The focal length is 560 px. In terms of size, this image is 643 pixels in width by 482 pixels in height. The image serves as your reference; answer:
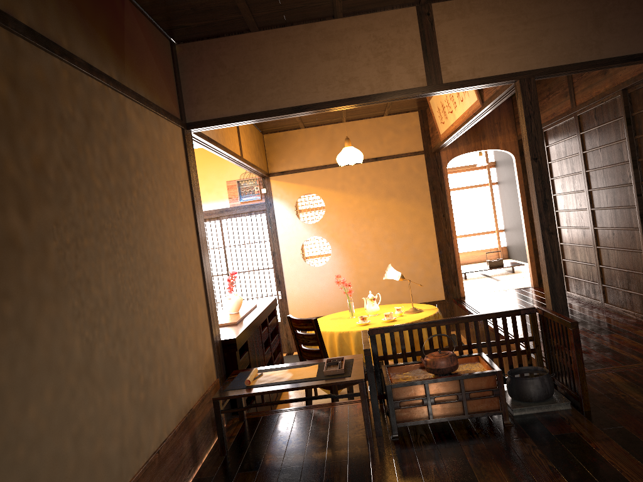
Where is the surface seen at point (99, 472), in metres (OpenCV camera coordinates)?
(-0.80, 0.90, 2.01)

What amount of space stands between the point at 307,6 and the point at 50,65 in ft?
6.15

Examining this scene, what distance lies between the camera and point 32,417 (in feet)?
5.46

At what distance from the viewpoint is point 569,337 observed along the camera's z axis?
3172mm

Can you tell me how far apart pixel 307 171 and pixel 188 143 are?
3959 mm

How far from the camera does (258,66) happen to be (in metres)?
3.78

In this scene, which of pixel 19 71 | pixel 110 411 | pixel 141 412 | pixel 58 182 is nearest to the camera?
pixel 19 71

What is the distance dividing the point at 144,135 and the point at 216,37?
1.16m

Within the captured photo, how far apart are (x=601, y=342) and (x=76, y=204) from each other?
4.02 metres

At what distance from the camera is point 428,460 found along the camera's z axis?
9.00ft

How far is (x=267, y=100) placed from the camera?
149 inches

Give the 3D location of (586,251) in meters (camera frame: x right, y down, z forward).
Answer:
(2.79, 0.28, 5.86)

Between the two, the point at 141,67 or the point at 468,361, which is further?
the point at 468,361

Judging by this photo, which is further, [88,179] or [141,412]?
[141,412]

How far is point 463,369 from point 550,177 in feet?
13.1

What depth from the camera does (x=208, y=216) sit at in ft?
25.3

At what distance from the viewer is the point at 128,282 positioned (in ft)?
8.21

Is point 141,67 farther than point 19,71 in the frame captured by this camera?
Yes

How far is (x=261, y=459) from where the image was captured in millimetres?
3058

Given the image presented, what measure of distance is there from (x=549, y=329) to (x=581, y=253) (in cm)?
289

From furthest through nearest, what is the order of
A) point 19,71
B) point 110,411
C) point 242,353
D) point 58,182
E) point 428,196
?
point 428,196
point 242,353
point 110,411
point 58,182
point 19,71

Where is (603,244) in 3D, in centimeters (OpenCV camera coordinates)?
(276, 19, 546)

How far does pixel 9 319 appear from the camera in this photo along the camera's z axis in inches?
63.8
